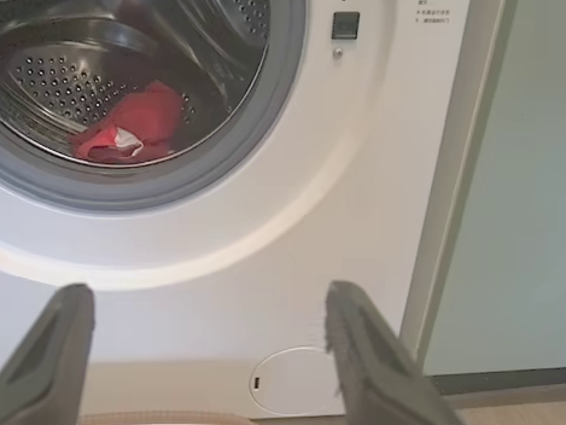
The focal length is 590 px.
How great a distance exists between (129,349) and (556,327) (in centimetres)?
49.3

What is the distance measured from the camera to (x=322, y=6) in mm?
496

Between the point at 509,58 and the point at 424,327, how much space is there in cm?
31.1

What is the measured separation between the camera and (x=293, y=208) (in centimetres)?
58.0

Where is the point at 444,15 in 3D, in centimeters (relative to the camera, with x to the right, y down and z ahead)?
(12.9, -15.9, 49.6)

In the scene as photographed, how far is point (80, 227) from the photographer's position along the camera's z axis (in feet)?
1.857

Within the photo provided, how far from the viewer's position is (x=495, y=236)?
2.069ft

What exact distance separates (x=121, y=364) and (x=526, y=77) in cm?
49.5

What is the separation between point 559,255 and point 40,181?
540mm

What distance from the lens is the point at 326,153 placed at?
0.561 m

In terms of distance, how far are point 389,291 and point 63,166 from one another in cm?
35.6

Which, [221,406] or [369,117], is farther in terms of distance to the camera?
[221,406]

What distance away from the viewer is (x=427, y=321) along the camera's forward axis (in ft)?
2.260

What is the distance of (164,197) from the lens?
1.853ft

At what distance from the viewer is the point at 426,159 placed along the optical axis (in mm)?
563

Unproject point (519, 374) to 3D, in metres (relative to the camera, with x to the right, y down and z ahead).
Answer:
(0.291, 0.201, 0.754)

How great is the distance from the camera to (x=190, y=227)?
58.5cm

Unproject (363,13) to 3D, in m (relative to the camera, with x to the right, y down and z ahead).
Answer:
(0.066, -0.164, 0.503)

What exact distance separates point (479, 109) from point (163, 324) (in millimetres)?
375

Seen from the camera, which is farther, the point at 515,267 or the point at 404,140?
the point at 515,267

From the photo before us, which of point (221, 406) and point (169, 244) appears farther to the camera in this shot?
point (221, 406)
